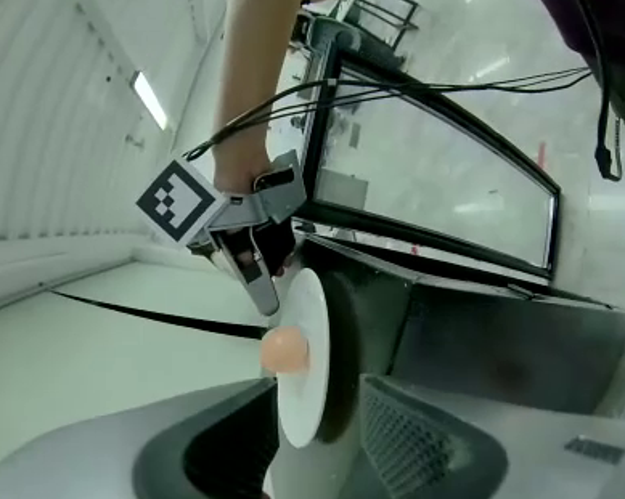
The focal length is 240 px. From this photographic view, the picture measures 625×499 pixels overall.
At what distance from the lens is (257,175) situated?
0.258 meters

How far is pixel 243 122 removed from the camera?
0.226m

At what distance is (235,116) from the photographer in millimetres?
226

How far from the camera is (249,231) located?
0.266 m

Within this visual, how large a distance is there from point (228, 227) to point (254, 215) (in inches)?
1.10

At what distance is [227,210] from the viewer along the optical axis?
23.0 centimetres

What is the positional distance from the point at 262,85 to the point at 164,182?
5.35 inches

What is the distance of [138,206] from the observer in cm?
20.7

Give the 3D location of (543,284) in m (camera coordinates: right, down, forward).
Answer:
(0.920, 0.132, 0.726)

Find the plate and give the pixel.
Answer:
(312,389)

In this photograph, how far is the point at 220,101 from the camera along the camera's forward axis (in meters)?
0.224

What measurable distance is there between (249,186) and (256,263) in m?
0.087

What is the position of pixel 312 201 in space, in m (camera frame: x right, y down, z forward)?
(0.000, -0.094, 0.466)

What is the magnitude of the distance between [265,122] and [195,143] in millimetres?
4490

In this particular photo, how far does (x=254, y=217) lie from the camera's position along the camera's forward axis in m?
0.239
